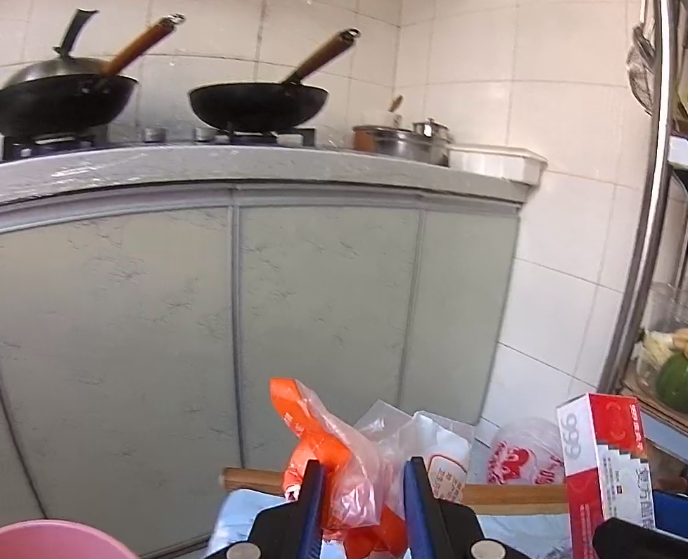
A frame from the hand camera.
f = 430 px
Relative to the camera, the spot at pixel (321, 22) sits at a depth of 1235 millimeters.
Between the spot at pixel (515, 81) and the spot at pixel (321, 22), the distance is 625 millimeters.
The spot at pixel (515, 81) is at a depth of 1065 millimeters.
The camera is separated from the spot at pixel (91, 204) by 516 millimeters.
